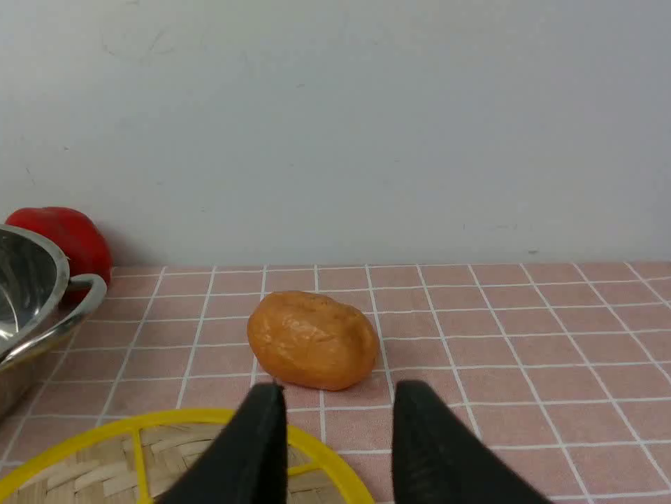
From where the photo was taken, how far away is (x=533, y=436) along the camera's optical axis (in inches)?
15.39

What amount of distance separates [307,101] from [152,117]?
13.6cm

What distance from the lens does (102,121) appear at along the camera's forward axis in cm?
54.9

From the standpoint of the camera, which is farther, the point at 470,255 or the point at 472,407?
the point at 470,255

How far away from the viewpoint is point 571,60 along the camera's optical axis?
54.4 centimetres

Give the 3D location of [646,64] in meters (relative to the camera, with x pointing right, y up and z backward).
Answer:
(0.262, 0.158, -0.548)

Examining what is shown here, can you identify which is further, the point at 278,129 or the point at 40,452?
the point at 278,129

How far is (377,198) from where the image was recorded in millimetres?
600

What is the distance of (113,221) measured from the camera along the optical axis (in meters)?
0.592

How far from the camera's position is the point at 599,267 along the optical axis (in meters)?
0.600

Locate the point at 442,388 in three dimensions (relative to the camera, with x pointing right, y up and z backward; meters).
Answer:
(0.073, -0.093, -0.434)

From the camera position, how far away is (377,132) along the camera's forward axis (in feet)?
1.865

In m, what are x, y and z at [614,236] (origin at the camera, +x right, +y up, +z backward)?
(0.268, 0.014, -0.620)

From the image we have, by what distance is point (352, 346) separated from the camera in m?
0.411

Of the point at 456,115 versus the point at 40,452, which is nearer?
the point at 40,452

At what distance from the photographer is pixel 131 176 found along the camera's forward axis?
1.879ft

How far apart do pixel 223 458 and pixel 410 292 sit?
0.477m

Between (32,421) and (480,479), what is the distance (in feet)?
1.326

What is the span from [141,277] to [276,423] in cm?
53.5

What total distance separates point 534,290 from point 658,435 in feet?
0.604

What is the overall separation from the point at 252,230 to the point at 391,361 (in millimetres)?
213
